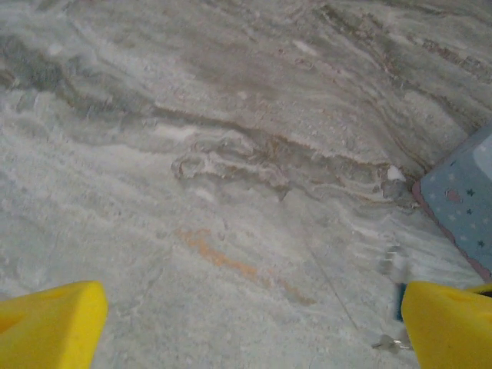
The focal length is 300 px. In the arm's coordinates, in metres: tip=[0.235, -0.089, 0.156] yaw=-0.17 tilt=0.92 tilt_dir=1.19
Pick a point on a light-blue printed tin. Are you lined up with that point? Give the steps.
Light-blue printed tin: pixel (461, 196)
Spot straight below the gripper: (203, 315)
Offset right in the picture ≈ 0.217 m
Offset up in the picture ≈ 0.097 m
Picture right, in the arm's axes = (cos(yaw), sin(yaw)) = (cos(-0.17), sin(-0.17)) = (0.986, -0.169)
Picture up, in the arm's axes = (-sin(yaw), cos(yaw)) = (0.169, 0.986)
Move = offset right × picture right + offset up × picture up = 0.217 × (0.986, -0.169) + 0.097 × (0.169, 0.986) = (0.230, 0.059) m
New position = tip + move = (0.235, -0.089) + (0.230, 0.059) = (0.465, -0.030) m
Distance to move = √(0.230² + 0.059²) = 0.237 m
Lined up (within 0.02 m)? 0.237 ≥ 0.02, so no
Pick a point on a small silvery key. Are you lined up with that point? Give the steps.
Small silvery key: pixel (388, 343)
Spot straight below the gripper: (203, 315)
Offset right in the picture ≈ 0.152 m
Offset up in the picture ≈ -0.021 m
Picture right, in the arm's axes = (cos(yaw), sin(yaw)) = (cos(-0.17), sin(-0.17)) = (0.986, -0.169)
Picture up, in the arm's axes = (-sin(yaw), cos(yaw)) = (0.169, 0.986)
Move = offset right × picture right + offset up × picture up = 0.152 × (0.986, -0.169) + (-0.021) × (0.169, 0.986) = (0.146, -0.046) m
New position = tip + move = (0.235, -0.089) + (0.146, -0.046) = (0.381, -0.135) m
Distance to move = √(0.146² + (-0.046)²) = 0.153 m
Lined up (within 0.02 m)? 0.153 ≥ 0.02, so no
